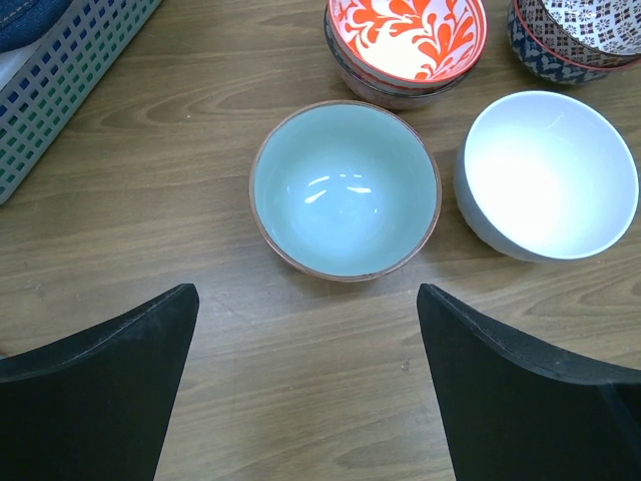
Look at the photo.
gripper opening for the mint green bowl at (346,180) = 4.6 inches.
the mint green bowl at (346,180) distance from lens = 11.1 inches.
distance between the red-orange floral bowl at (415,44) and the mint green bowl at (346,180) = 5.2 inches.
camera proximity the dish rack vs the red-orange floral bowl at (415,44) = The dish rack.
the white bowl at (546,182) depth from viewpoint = 11.4 inches.
